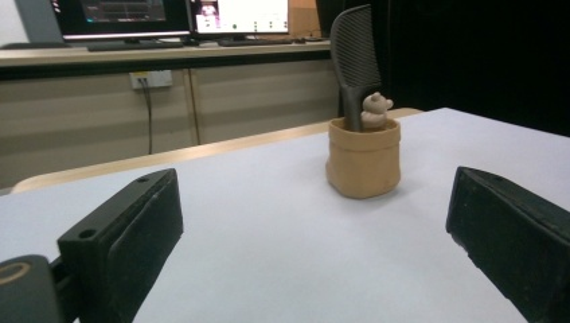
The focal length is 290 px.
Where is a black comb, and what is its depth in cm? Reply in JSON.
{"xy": [356, 61], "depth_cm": 33.8}
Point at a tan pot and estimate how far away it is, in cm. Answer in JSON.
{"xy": [363, 159], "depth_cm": 30.0}
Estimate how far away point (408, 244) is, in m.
0.258
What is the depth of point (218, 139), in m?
1.597
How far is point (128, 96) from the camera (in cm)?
126.3
